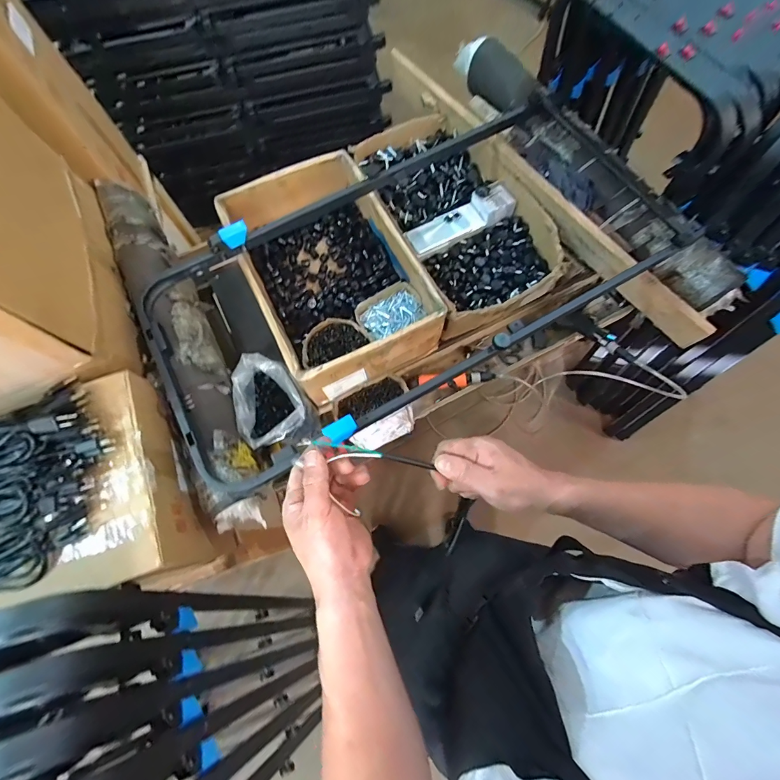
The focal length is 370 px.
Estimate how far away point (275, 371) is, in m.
0.733
